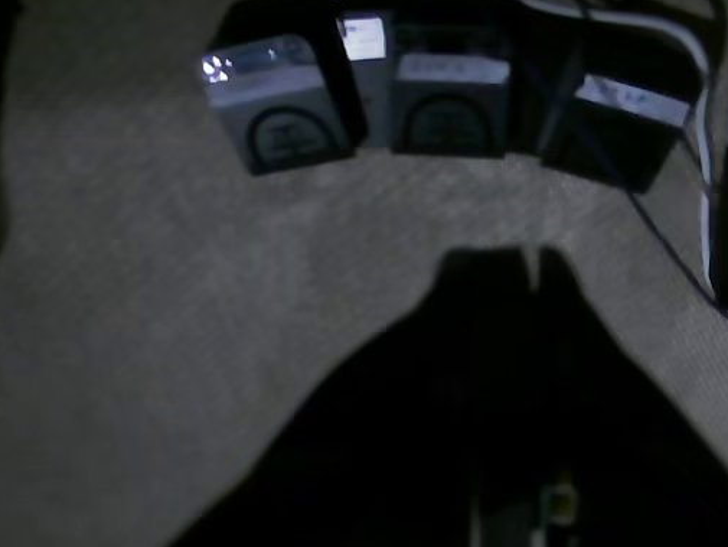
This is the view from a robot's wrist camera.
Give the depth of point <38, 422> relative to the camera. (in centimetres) 35.4
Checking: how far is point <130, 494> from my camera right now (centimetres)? 37.3
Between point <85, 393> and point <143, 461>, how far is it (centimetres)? 4.1
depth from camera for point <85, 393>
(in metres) 0.340
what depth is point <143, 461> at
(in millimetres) 359
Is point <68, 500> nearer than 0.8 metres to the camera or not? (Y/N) Y
